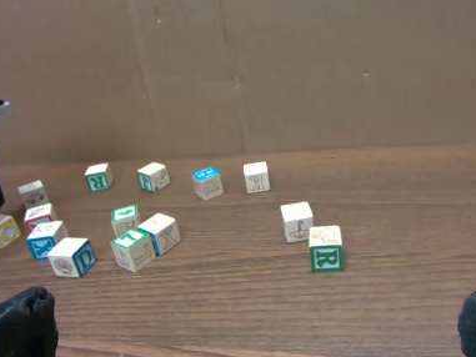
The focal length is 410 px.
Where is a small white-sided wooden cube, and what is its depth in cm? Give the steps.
Pixel: (297, 214)
Edge pixels: (296, 204), (300, 240)
Span in pixels = sqrt((300 - 296)^2 + (240 - 204)^2) = 36 px
Actual span ≈ 3.7 cm
Depth = focal length * actual span / span in pixels = 410 * 3.7 / 36 = 42.1 cm
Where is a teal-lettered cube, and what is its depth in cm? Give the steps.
Pixel: (325, 234)
Edge pixels: (324, 226), (328, 269)
Span in pixels = sqrt((328 - 324)^2 + (269 - 226)^2) = 43 px
Actual span ≈ 4.0 cm
Depth = focal length * actual span / span in pixels = 410 * 4.0 / 43 = 38.1 cm
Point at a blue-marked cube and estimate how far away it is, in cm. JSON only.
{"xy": [50, 232], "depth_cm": 45.3}
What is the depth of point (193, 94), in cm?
63.9
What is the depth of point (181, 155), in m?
0.690
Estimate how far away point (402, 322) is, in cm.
31.4
